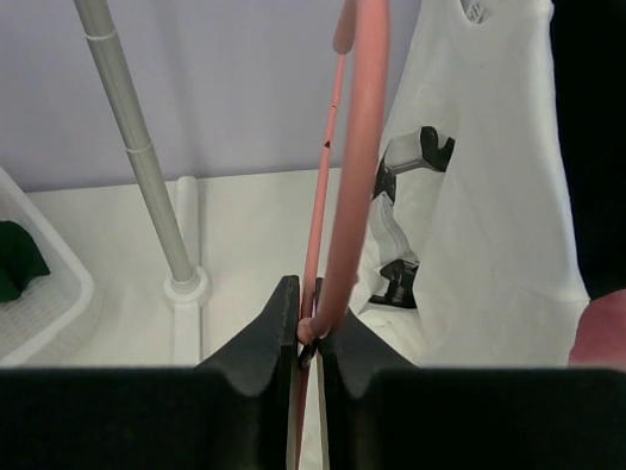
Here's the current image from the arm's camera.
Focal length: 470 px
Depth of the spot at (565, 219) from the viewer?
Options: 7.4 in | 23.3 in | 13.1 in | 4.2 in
7.4 in
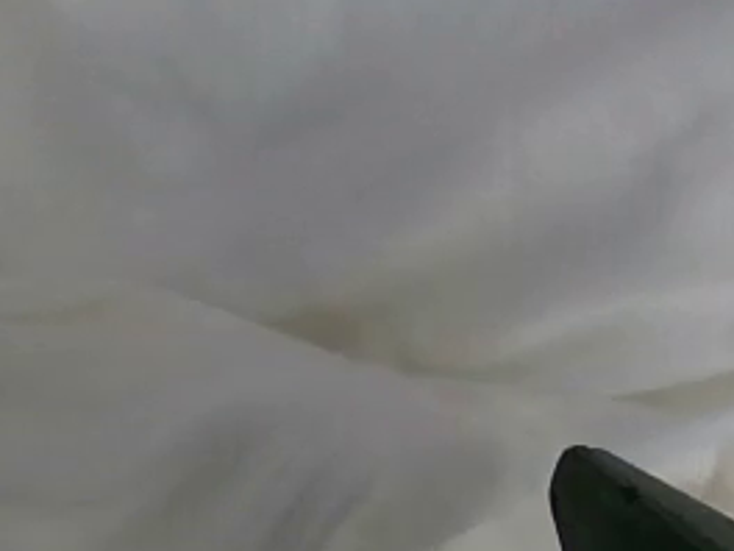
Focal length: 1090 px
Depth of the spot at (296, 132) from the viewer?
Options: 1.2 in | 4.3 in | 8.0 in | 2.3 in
8.0 in
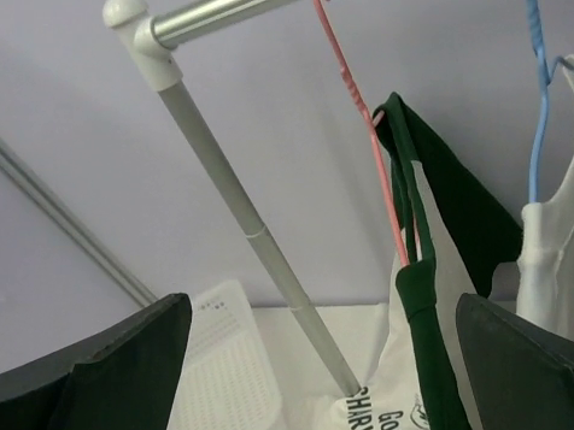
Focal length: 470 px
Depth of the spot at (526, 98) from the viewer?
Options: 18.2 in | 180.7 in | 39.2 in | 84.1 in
18.2 in
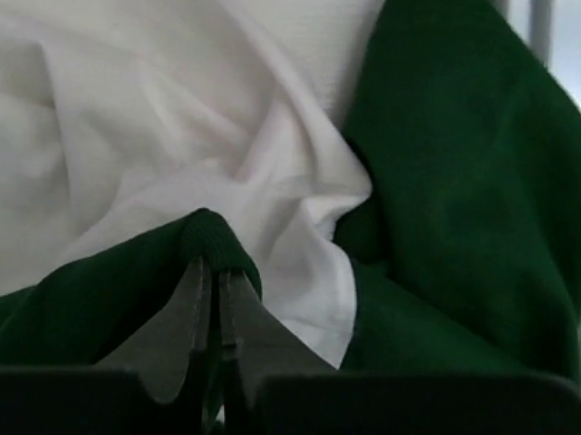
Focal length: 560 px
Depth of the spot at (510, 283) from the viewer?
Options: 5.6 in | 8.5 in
8.5 in
